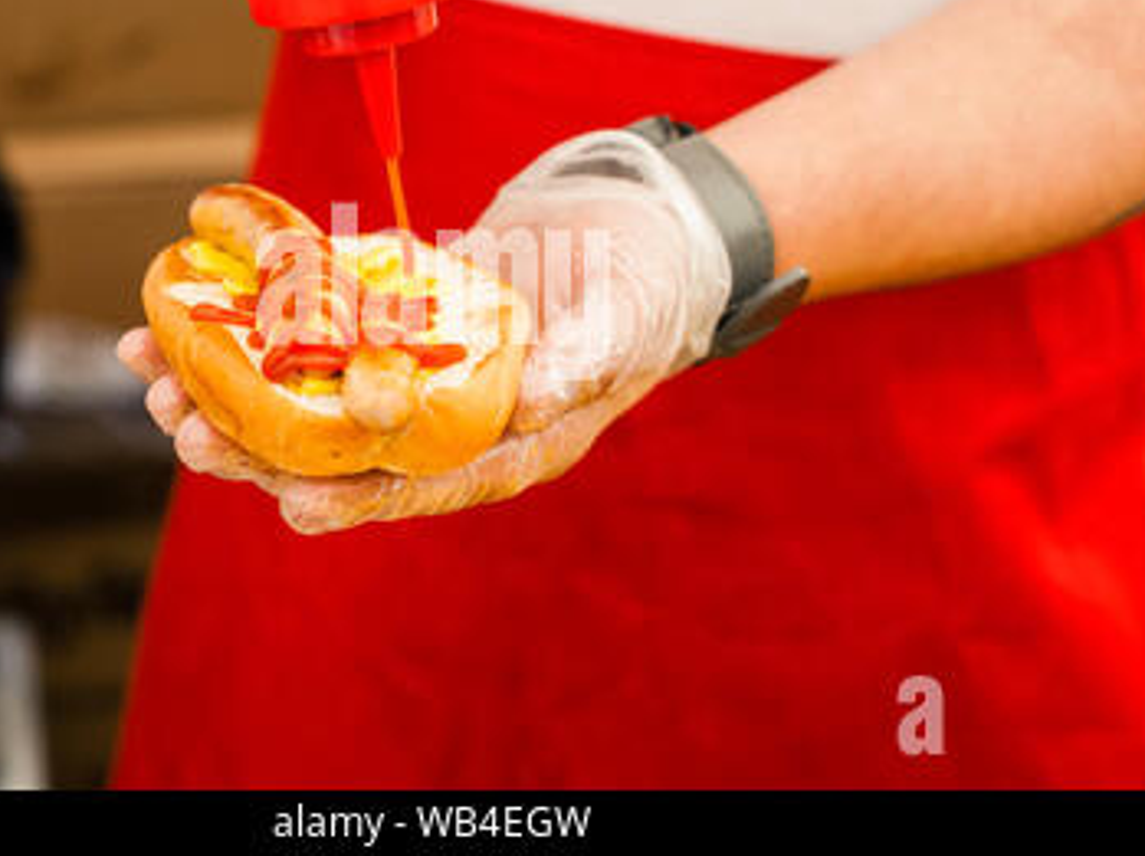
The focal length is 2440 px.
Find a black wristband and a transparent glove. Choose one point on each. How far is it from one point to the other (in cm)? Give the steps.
Black wristband: at (736, 234), depth ≈ 74.9 cm
Transparent glove: at (582, 355), depth ≈ 71.8 cm
Difference in the image plane ≈ 6.2 cm
Depth difference = 74.9 − 71.8 = 3.1 cm
Total distance = √(difference in the image plane² + depth difference²) = √(6.2² + 3.1²) = 6.9 cm
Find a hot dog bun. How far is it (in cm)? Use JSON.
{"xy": [372, 375], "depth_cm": 68.6}
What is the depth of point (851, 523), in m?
0.874
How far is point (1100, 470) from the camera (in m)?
0.879
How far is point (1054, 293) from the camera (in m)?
0.858
